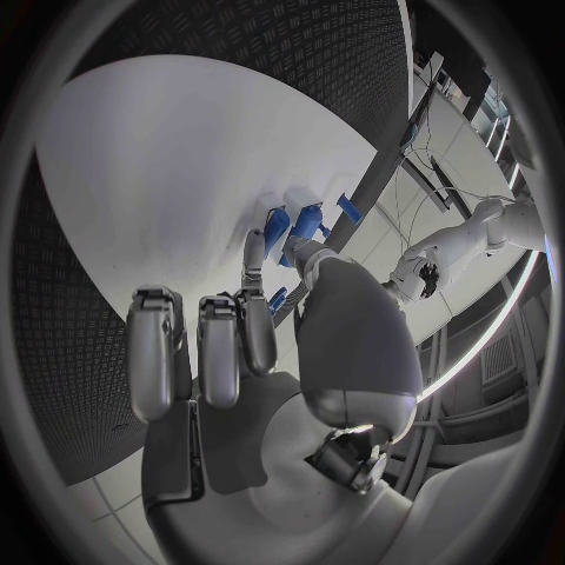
please estimate depth for the spot at <340, 165>
=> The depth is 16.8 cm.
Compute the depth of the spot at <143, 238> in camera coordinates.
=> 6.1 cm from the camera.
Taking 4 cm as the threshold, is the spot at <241, 199> beyond it from the camera? Return a boolean.
=> true
Which one's further back, the spot at <253, 147> or the spot at <280, 207>?
=> The spot at <280, 207> sits farther back.
Which one is deeper in the image, the spot at <195, 119> or the spot at <279, 251>?
=> It's the spot at <279, 251>.
